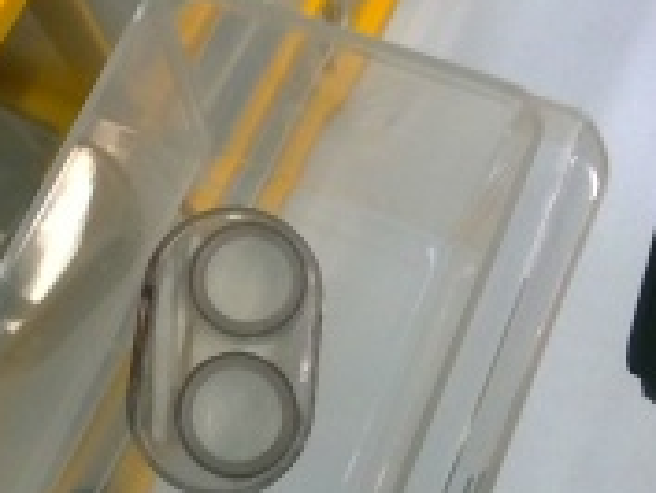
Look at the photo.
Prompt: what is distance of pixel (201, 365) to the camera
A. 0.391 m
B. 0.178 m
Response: B

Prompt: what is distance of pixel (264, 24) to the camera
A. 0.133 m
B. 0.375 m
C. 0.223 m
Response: A

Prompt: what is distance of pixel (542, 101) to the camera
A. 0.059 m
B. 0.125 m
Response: B

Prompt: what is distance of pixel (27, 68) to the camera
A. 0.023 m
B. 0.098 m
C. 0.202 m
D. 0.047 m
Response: C

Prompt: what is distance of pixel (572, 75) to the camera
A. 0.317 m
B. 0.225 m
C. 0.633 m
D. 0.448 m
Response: D

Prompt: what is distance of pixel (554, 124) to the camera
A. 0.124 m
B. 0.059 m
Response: A

